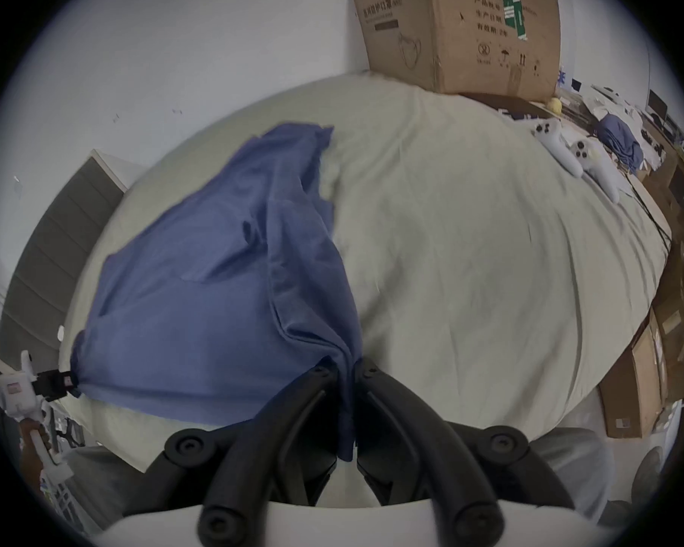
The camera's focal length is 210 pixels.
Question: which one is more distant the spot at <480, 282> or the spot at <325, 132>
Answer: spot at <325, 132>

